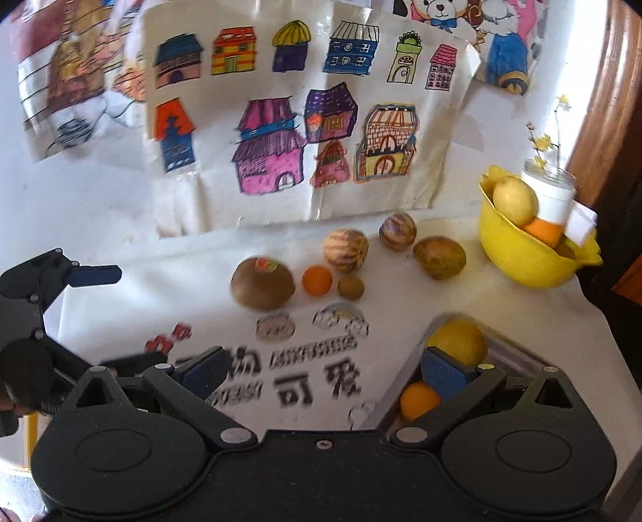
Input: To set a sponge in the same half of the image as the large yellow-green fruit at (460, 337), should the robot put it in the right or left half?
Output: Right
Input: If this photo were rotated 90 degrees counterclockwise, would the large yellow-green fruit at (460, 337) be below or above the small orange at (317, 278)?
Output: Above
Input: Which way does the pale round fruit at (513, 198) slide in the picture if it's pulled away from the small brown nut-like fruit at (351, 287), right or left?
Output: Right
